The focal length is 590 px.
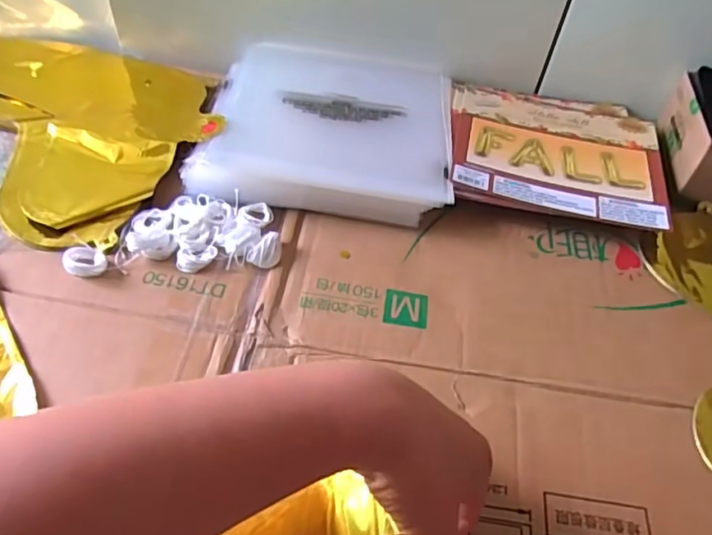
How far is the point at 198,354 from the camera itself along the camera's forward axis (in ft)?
1.373

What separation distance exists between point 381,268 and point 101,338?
21.8 centimetres

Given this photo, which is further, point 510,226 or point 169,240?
point 510,226

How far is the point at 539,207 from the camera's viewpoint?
51.4 centimetres

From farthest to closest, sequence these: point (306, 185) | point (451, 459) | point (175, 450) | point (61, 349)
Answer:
point (306, 185), point (61, 349), point (451, 459), point (175, 450)

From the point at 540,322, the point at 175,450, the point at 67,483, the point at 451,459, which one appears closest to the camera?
the point at 67,483

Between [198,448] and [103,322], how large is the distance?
0.258m

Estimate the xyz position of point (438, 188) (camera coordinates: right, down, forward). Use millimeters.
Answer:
(71, -68, 508)

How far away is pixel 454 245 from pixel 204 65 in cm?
39.7

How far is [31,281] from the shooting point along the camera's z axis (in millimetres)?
450

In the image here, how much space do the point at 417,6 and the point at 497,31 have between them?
11.0cm

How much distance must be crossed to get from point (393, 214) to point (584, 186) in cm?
18.2

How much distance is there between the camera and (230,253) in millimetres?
471

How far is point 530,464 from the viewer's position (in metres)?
0.386

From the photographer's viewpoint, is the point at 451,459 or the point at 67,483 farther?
the point at 451,459

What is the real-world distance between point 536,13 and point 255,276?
0.533 m

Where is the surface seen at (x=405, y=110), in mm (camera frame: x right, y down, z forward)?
(50, -158, 591)

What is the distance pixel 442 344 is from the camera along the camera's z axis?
17.28 inches

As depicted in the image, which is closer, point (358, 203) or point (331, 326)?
point (331, 326)

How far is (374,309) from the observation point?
1.489 ft

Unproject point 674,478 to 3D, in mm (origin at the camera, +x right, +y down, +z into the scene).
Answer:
(209, 139, 386)

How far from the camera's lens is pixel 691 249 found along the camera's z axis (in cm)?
52.4

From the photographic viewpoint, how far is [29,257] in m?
0.465
